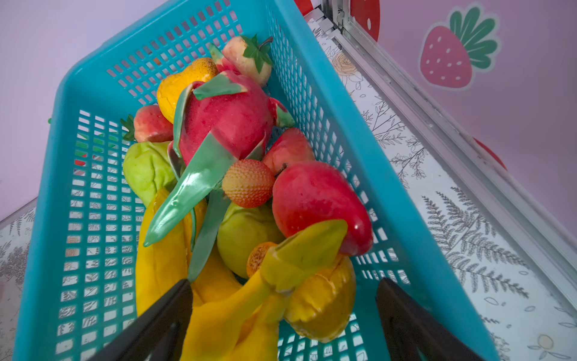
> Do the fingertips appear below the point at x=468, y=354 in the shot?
No
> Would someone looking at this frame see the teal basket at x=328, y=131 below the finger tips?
No
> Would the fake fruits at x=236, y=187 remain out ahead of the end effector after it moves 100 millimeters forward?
No
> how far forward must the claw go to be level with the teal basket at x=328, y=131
8.4 centimeters
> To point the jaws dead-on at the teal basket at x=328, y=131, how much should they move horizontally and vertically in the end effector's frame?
Right 3.3 centimeters / up 4.8 centimeters
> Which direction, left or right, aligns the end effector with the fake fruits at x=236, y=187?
Left
